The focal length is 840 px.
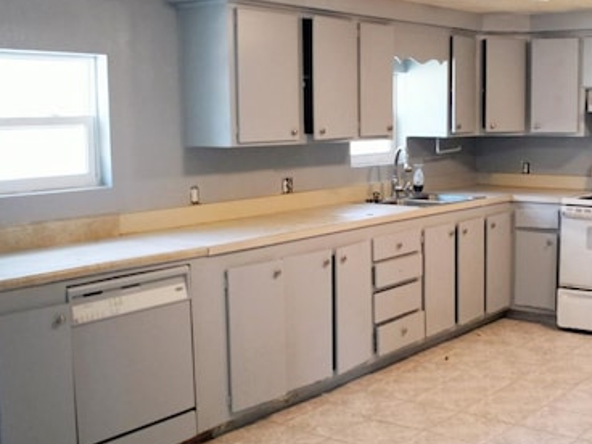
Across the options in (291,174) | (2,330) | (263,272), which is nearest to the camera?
(2,330)

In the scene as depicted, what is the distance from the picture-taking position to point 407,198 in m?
5.75

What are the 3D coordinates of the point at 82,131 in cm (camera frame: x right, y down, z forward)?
(-104, -45, 425)

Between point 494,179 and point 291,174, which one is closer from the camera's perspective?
point 291,174

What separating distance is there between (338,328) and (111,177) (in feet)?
4.66

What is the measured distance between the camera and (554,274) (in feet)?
19.0

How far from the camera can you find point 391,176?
5946 millimetres

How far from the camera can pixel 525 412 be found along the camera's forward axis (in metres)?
4.20

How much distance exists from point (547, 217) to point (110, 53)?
3.20 metres

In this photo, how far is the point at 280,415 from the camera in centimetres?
428

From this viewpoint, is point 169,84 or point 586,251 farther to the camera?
point 586,251

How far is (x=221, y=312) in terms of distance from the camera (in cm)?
396

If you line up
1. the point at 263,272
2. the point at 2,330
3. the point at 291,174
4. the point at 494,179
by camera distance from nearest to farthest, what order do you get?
the point at 2,330
the point at 263,272
the point at 291,174
the point at 494,179

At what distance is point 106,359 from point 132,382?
0.57 feet

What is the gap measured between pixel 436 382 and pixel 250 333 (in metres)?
1.24

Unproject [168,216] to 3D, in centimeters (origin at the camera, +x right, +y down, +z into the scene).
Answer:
(-67, -3, 450)

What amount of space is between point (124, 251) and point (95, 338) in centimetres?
46

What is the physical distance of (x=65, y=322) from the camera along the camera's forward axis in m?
3.34

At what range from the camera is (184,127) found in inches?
180

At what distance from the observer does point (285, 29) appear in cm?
459

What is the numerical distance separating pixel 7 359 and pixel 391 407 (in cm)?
197

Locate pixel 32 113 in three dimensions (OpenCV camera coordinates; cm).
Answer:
(-121, -50, 403)

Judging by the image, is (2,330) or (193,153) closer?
(2,330)
